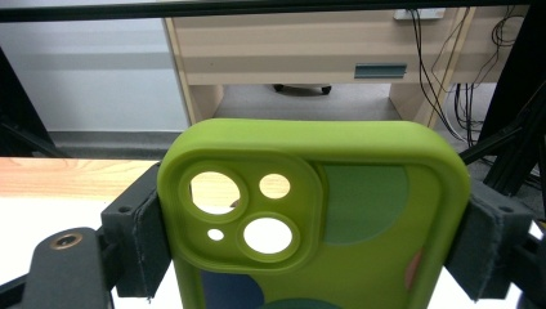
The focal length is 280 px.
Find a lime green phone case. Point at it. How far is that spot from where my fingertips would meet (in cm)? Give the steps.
Where the fingertips would meet: pixel (294, 175), depth ~ 11.2 cm
Lime green phone case: pixel (361, 218), depth ~ 7.7 cm
Forward = object depth - fingertip depth = 7.7 - 11.2 = -3.5 cm
Right of the fingertips ~ 1.6 cm
Down from the fingertips ~ 0.9 cm
Total distance = sqrt(forward**2 + right**2 + down**2) = sqrt((-3.5)**2 + 1.6**2 + 0.9**2) = 4.0 cm
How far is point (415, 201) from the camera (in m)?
0.074
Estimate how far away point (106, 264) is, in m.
0.065
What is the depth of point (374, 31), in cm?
111.5
